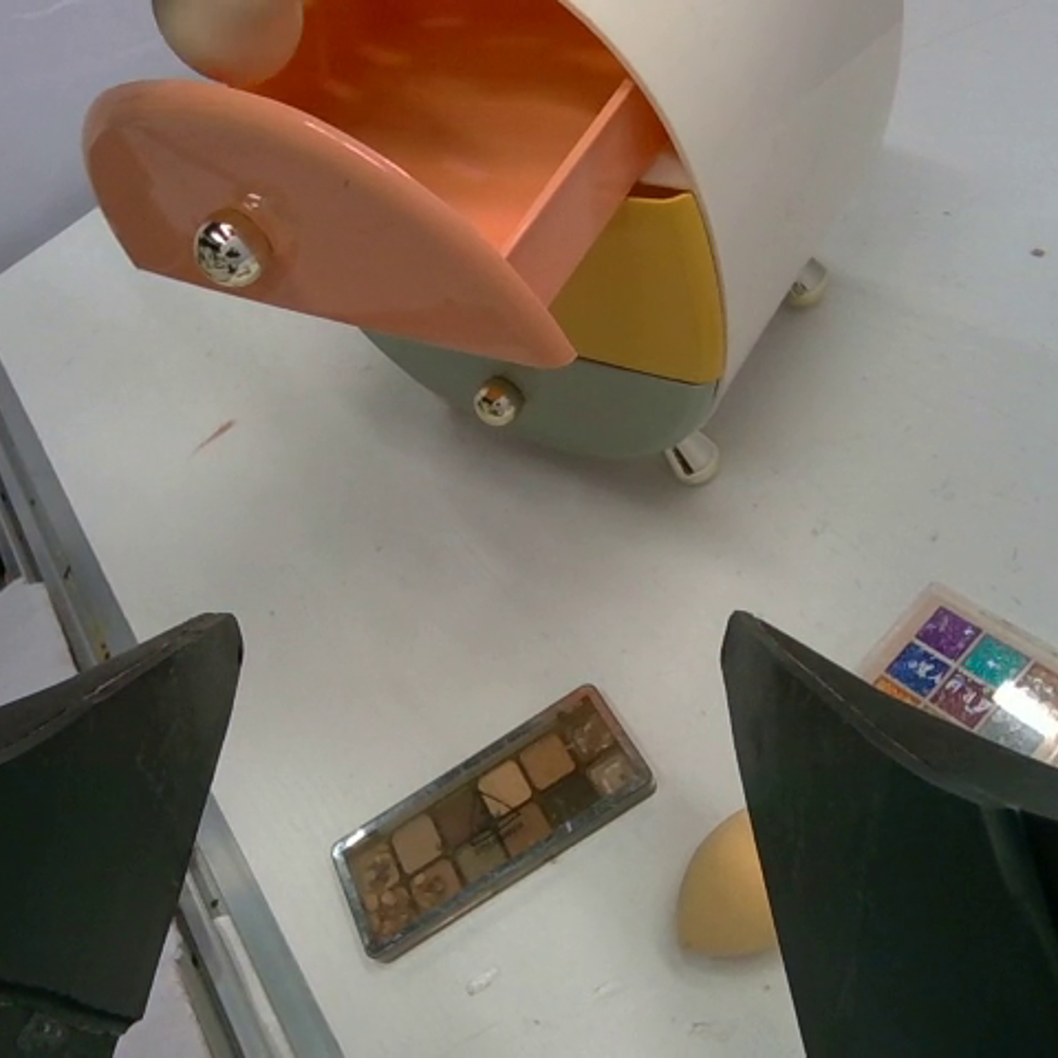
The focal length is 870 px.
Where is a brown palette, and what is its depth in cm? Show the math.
Position in the image: (567, 772)
Edge pixels: (351, 910), (624, 735)
Size in pixels = √((624 − 351)² + (910 − 735)²) = 324 px
True size ≈ 13.0 cm
Depth = focal length × true size ÷ size in pixels = 870 × 13.0 ÷ 324 = 34.9 cm
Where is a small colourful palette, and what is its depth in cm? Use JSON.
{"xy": [959, 662], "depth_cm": 32.8}
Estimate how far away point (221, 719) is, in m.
0.142
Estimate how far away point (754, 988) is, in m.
0.291
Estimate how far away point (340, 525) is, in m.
0.476
